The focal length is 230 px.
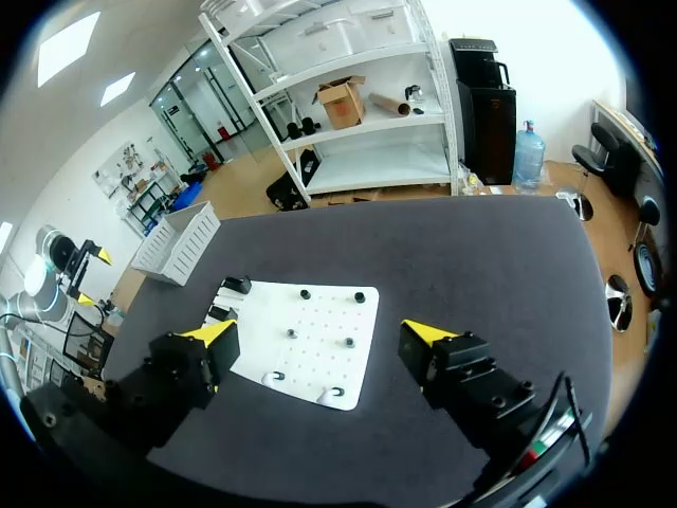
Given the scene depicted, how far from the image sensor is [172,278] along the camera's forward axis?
1.453ft

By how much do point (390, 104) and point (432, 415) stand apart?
55.01 inches

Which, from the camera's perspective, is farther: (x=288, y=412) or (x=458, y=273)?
(x=458, y=273)

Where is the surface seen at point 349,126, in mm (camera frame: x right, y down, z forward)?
(145, -703, 1169)

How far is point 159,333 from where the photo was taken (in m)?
0.395

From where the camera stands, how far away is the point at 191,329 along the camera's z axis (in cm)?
36.8

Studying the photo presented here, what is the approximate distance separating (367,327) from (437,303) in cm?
9.1

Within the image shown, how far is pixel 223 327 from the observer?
0.093 m

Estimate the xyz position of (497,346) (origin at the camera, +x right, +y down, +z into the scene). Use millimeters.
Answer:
(194, 112, 176)

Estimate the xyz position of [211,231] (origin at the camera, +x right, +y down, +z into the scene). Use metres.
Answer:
(-0.313, -0.043, 0.560)

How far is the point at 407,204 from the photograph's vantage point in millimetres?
367

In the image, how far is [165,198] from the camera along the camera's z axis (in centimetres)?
344.6

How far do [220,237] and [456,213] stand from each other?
540 millimetres

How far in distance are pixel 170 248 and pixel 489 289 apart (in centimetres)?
88.0

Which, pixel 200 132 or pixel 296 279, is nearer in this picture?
pixel 296 279

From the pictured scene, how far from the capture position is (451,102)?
2.777 ft

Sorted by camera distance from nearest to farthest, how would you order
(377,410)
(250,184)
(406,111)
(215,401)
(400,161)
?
(377,410)
(215,401)
(406,111)
(400,161)
(250,184)

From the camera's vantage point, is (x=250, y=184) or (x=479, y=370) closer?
(x=479, y=370)

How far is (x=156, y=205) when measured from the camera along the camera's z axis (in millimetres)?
3207

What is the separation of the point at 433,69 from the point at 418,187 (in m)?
0.901

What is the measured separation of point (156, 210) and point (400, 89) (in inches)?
163.85

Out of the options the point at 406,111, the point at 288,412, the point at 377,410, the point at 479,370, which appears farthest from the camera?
the point at 406,111

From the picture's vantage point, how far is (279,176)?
8.146 ft
